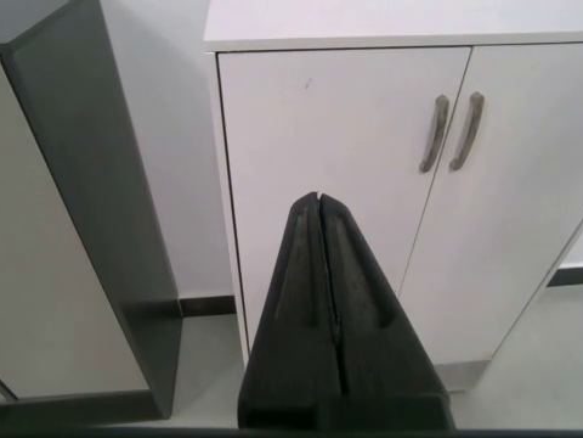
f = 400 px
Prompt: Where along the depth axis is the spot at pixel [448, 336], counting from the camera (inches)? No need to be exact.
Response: 28 in

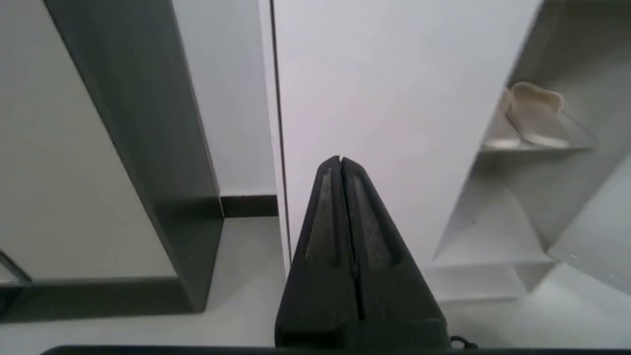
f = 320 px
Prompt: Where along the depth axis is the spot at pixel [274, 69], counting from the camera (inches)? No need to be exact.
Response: 12 in

